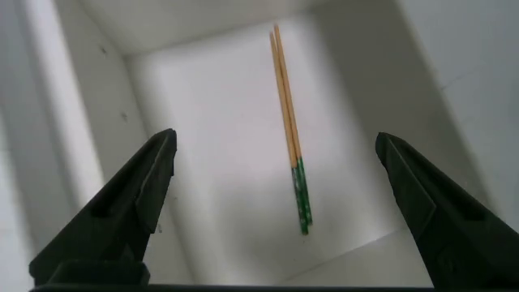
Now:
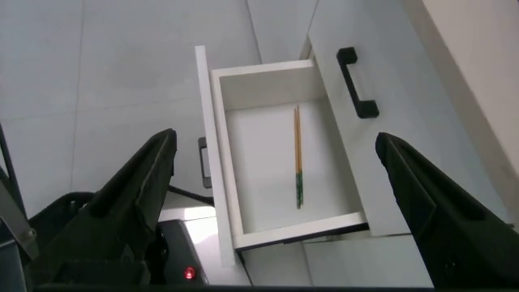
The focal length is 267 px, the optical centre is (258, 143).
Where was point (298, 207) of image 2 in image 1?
[305, 231]
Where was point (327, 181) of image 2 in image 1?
[350, 170]
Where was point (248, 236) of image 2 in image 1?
out of view
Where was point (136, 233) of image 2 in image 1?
on the gripper
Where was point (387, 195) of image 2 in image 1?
out of view
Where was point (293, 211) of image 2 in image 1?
[294, 241]
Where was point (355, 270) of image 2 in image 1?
out of view
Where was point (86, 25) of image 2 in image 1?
out of view
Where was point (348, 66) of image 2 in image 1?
out of view
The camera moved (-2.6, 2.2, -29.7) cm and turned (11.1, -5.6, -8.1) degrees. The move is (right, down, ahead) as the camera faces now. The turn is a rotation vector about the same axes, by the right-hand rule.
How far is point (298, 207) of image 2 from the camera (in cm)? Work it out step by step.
Same point in image 1: (305, 231)
Lens distortion: small
With the camera's turn undone = (305, 231) rotated by (-11.1, 5.6, 8.1) degrees = (320, 304)
Disparity in y = 304 - 207 = 97 px
Pixels from centre = 304 - 143 = 161 px
Depth = (focal length × move down - pixels from centre × move ahead) / disparity = (267 × 2.2 - 161 × (-29.7)) / 97 = (587.4 - (-4781.7)) / 97 = 5369.1 / 97 = 55.4 cm
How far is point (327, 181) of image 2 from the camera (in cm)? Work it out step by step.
Same point in image 1: (350, 170)
Lens distortion: small
With the camera's turn undone = (350, 170) rotated by (-11.1, 5.6, 8.1) degrees = (376, 242)
Disparity in y = 242 - 181 = 61 px
Pixels from centre = 242 - 143 = 99 px
Depth = (focal length × move down - pixels from centre × move ahead) / disparity = (267 × 2.2 - 99 × (-29.7)) / 61 = (587.4 - (-2940.3)) / 61 = 3527.7 / 61 = 57.8 cm
